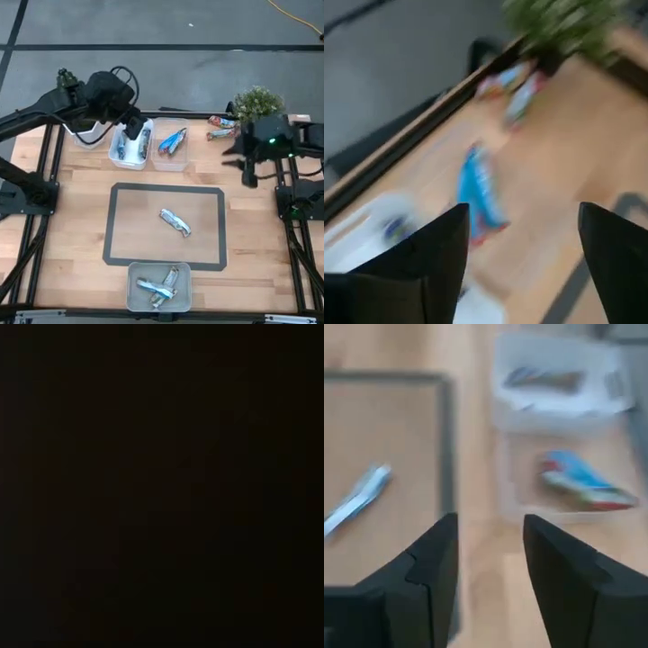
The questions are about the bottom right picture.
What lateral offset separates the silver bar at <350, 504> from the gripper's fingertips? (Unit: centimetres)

left: 15.9cm

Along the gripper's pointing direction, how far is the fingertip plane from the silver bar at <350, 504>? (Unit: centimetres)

around 25.7cm

